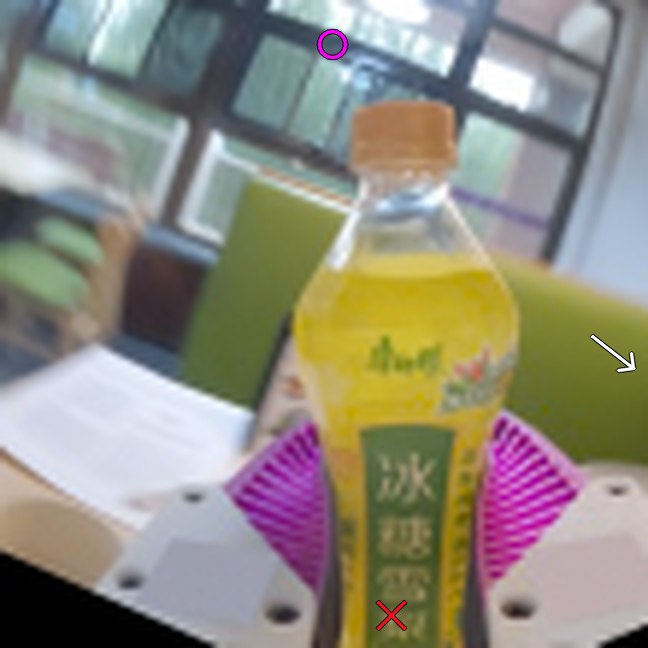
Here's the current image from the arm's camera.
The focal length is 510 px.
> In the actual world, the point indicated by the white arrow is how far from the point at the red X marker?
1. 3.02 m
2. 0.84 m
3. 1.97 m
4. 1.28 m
4
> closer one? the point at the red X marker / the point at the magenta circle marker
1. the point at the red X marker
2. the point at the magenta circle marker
1
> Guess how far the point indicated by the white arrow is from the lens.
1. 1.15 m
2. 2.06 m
1
